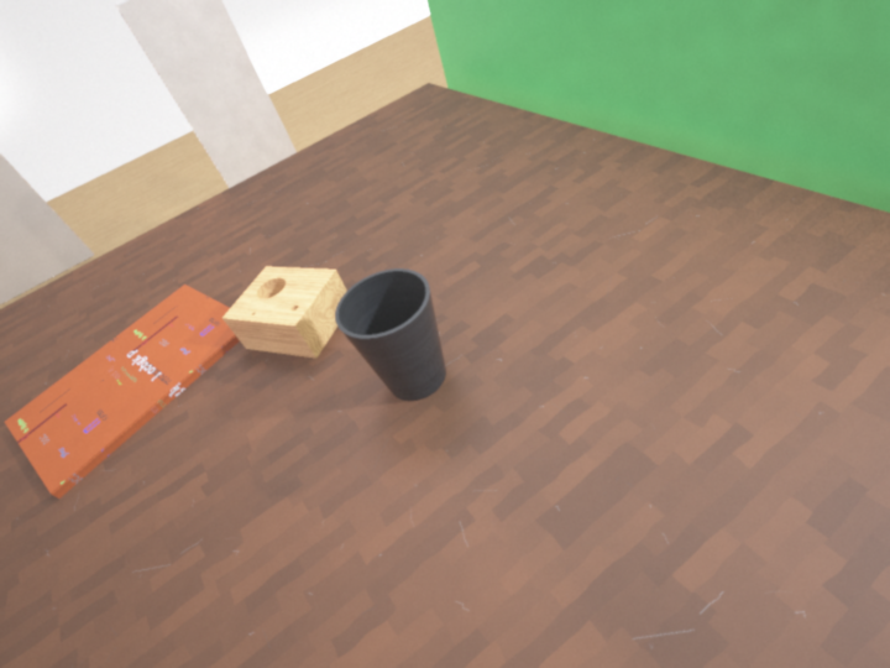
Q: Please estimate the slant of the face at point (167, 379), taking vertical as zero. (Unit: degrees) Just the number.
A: 90
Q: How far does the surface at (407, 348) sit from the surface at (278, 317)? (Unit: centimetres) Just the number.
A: 17.4
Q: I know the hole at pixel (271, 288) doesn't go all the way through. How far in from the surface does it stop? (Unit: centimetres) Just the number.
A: 1.7
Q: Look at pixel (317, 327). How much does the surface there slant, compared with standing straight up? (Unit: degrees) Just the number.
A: 0
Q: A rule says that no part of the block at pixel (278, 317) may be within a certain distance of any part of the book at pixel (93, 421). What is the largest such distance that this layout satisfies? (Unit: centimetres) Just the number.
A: 0.9
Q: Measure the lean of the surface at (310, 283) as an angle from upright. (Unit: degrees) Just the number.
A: 90
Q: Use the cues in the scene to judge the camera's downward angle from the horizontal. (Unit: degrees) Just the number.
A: 44
